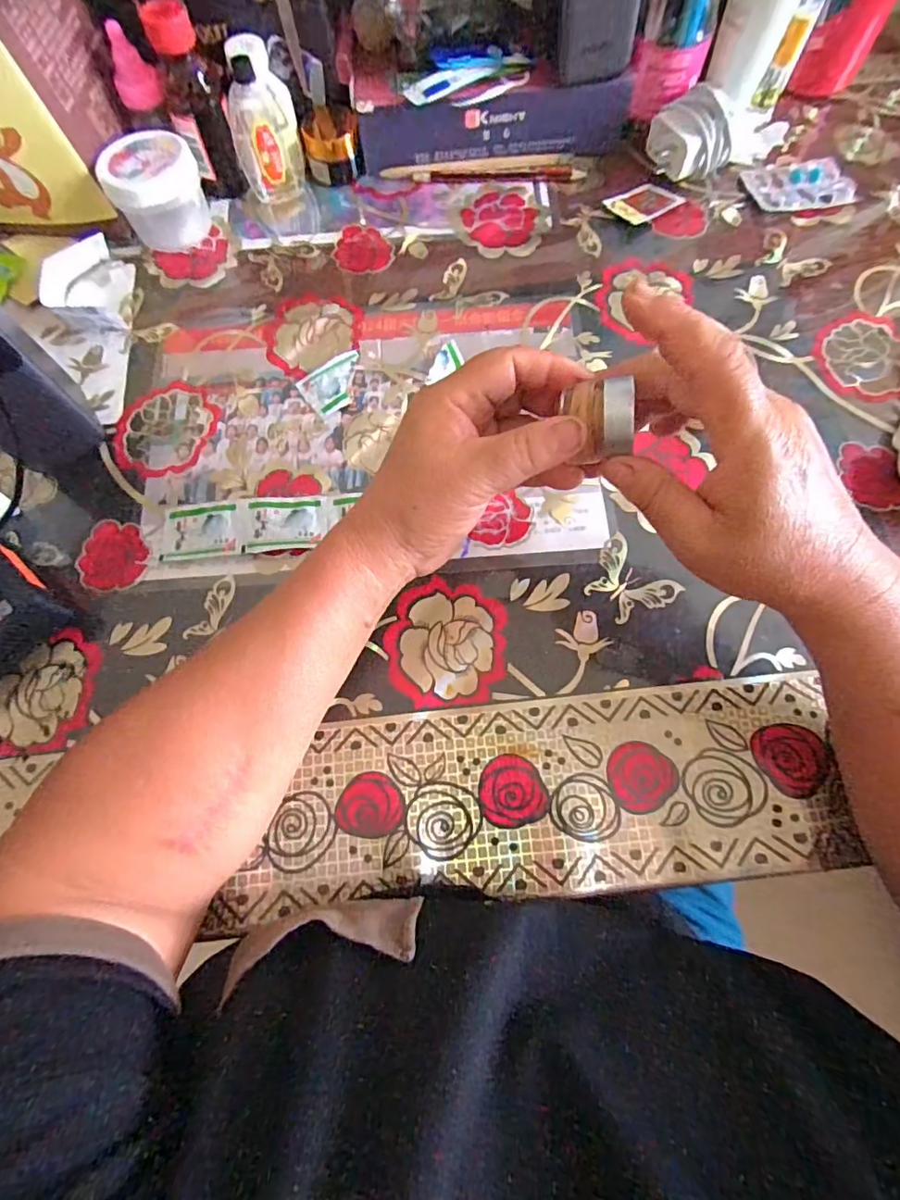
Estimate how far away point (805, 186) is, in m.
0.42
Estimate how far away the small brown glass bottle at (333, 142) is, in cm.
42.8
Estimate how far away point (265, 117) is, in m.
0.38
